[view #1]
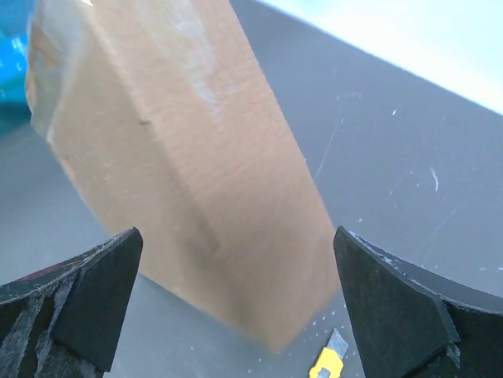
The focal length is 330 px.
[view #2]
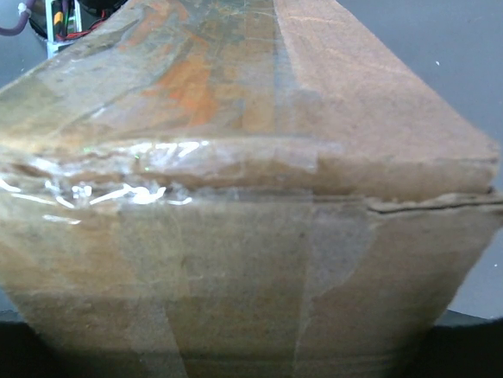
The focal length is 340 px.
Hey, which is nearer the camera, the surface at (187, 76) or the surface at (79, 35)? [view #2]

Checking the surface at (187, 76) against the surface at (79, 35), the one with less depth is the surface at (187, 76).

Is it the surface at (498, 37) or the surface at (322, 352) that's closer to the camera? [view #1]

Comparing the surface at (498, 37) with the surface at (322, 352), the nearer to the camera is the surface at (322, 352).

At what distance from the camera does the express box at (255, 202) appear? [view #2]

The express box at (255, 202) is at a depth of 5.3 cm.

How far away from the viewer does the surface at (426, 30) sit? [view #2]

The camera is separated from the surface at (426, 30) by 34.7 cm.

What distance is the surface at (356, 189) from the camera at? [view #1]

The z-distance from the camera to the surface at (356, 189) is 44.1 cm.

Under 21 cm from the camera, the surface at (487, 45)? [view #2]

Nope

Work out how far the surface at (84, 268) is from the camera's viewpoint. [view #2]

The estimated depth of the surface at (84, 268) from the camera is 5.7 cm.

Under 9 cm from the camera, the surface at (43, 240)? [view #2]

Yep

